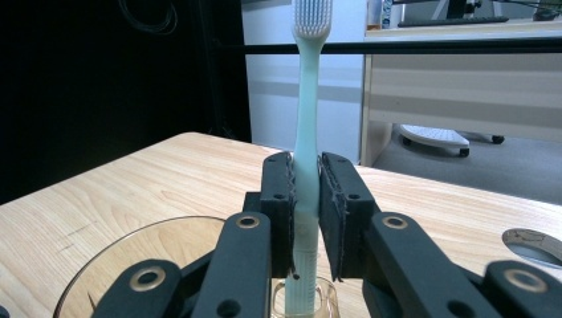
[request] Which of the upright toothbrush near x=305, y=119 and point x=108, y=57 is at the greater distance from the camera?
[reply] point x=108, y=57
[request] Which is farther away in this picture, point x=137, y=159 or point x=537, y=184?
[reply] point x=537, y=184
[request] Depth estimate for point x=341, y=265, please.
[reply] 8.0cm
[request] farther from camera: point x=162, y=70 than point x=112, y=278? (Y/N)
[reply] Y
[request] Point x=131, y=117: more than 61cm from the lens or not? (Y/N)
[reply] Y
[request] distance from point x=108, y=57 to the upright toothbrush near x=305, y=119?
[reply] 133.8cm
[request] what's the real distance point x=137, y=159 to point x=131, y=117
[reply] 93.7cm
